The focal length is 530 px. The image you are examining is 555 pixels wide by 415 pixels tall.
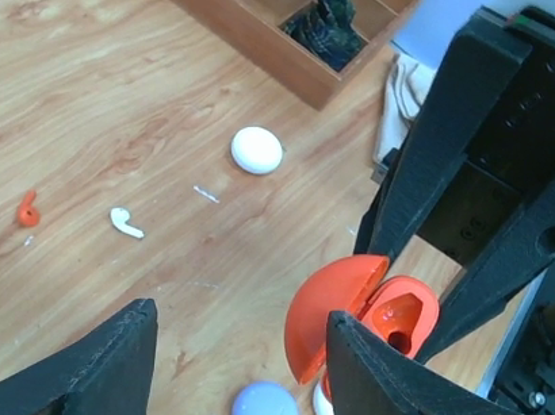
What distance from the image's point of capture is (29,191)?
409 mm

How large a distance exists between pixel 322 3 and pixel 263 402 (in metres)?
0.409

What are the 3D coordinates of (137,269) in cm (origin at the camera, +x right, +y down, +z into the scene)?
(-11.1, 4.9, 41.1)

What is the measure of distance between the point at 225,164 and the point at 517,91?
351 millimetres

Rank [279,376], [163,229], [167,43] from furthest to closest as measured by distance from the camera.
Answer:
[167,43] → [163,229] → [279,376]

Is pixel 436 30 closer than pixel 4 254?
No

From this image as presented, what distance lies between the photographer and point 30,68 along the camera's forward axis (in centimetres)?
48.0

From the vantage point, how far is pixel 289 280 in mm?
459

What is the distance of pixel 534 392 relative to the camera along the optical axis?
1.578 feet

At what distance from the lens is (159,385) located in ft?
1.205

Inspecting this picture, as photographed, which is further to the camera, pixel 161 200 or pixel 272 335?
pixel 161 200

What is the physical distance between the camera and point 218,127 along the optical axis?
1.729 feet

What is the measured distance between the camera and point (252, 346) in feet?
1.349

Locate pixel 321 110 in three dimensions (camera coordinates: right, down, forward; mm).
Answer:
(47, -106, 596)

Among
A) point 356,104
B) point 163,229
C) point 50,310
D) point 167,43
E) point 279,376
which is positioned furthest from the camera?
point 356,104

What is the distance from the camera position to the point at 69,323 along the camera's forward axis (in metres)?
0.367

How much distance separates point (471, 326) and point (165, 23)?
1.639 feet

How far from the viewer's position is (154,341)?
145 mm

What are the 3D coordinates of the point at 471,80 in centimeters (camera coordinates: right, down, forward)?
(5.9, -3.9, 16.9)

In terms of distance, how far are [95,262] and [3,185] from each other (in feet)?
0.319

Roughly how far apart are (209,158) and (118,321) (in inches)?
15.22

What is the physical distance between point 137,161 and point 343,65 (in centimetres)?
24.9

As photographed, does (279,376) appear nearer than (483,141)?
No
